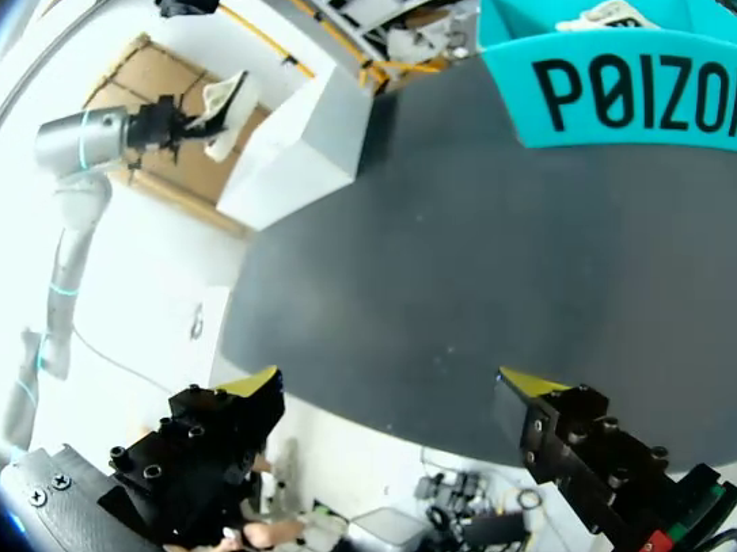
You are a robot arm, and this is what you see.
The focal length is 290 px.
<question>Which is further into the scene, the surface at (454,475) or the surface at (235,341)?
A: the surface at (235,341)
B: the surface at (454,475)</question>
<answer>B: the surface at (454,475)</answer>
<question>whether the surface at (382,69) is farther from the viewer than the surface at (493,233)
A: No
B: Yes</question>
<answer>B: Yes</answer>
<question>Let me know the depth of the surface at (322,46).
A: 598 millimeters
B: 988 millimeters
C: 1632 millimeters
D: 362 millimeters</question>
<answer>C: 1632 millimeters</answer>
<question>From this vantage point, how far off is the surface at (352,316)?
A: 109 millimeters
B: 211 millimeters
C: 56 millimeters
D: 407 millimeters</question>
<answer>D: 407 millimeters</answer>
<question>Guess how far the surface at (516,232) is from the lens.
A: 285 millimeters
B: 600 millimeters</question>
<answer>A: 285 millimeters</answer>
<question>Distance between the surface at (454,475) and the surface at (322,46) please
A: 2608 millimeters
B: 1203 millimeters
C: 5653 millimeters</question>
<answer>A: 2608 millimeters</answer>
